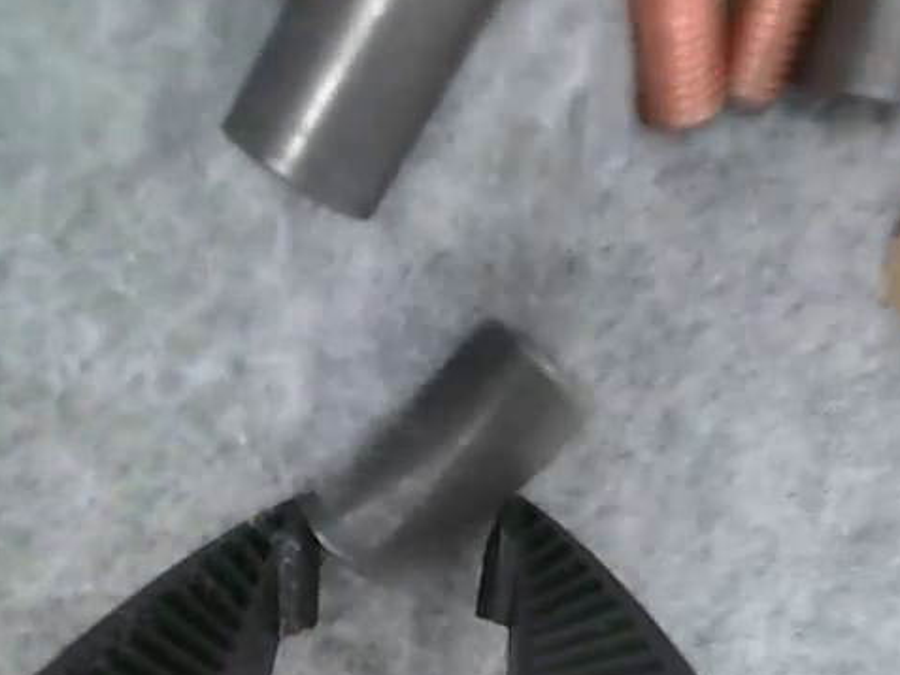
**Need to know how long the sleeve is before moving on. (Unit: metres) Just the number.**
0.035

**What gripper opening do I need for the sleeve, in metres? Just the number.**
0.018

**Tell me how far into the scene the sleeve sits, measured from the camera. (Unit: metres) Just the number.**
0.103

